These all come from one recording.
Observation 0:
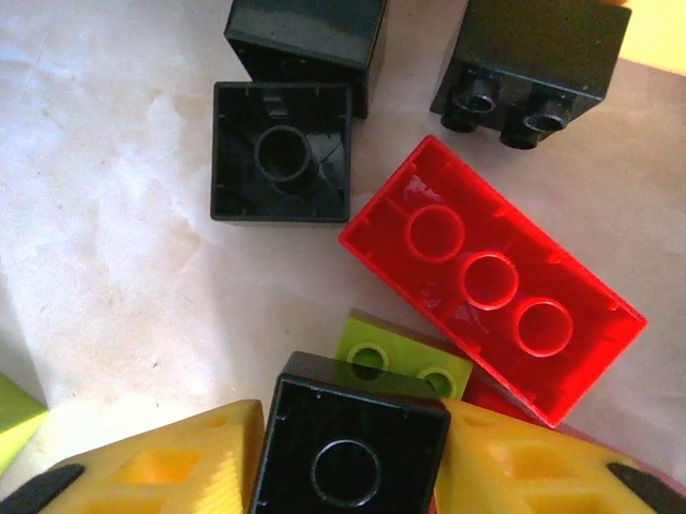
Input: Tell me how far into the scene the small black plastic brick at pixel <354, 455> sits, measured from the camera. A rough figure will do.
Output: ~75 mm
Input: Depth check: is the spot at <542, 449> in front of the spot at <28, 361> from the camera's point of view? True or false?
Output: True
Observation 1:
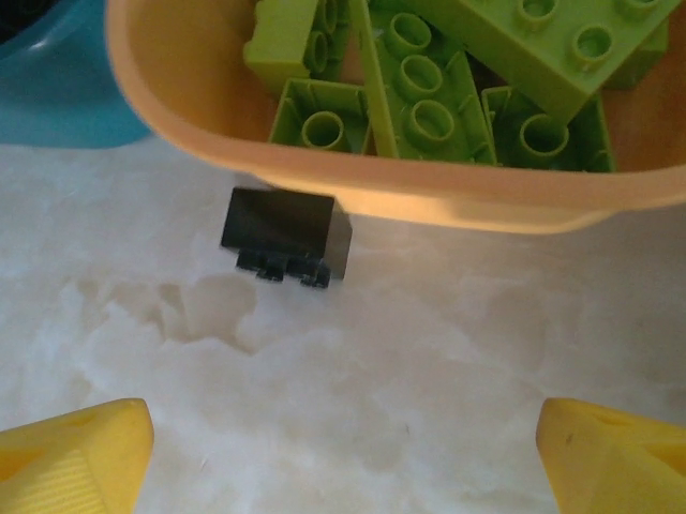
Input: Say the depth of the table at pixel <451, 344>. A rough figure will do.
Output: ~136 mm
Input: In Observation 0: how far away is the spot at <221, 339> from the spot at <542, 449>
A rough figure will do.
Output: ~85 mm
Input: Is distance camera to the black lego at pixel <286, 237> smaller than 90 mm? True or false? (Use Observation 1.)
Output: False
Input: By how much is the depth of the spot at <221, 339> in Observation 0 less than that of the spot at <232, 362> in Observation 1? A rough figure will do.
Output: 28 mm
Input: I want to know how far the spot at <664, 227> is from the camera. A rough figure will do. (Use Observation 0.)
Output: ~114 mm
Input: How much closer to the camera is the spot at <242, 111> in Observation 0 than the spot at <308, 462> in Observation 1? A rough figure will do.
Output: 39 mm
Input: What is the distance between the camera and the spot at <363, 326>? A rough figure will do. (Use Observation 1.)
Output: ~142 mm
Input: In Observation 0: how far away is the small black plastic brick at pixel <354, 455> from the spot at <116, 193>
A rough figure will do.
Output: ~98 mm
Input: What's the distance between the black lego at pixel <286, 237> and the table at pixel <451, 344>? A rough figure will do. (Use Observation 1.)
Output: ~63 mm
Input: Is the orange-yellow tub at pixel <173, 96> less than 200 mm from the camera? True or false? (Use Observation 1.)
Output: True
